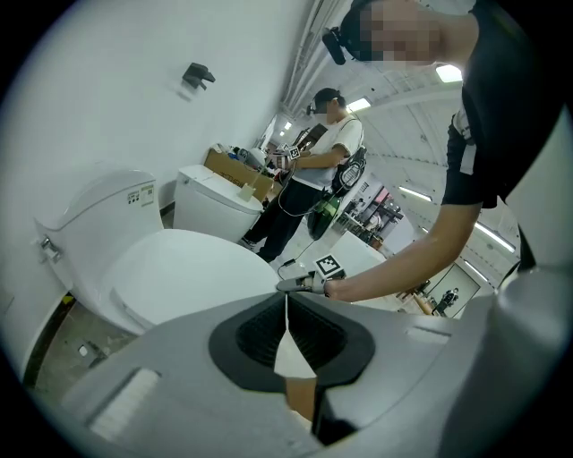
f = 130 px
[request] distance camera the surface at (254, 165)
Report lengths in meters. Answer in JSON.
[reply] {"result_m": 1.536}
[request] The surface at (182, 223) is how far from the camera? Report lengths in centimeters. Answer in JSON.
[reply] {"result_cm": 91.9}
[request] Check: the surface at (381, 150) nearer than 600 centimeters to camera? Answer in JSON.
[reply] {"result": true}
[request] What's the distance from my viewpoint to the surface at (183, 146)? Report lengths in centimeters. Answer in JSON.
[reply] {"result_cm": 79.3}
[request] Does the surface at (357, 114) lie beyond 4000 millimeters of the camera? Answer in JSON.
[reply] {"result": false}
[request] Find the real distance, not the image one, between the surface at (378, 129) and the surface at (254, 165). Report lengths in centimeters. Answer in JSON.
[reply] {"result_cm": 305.6}
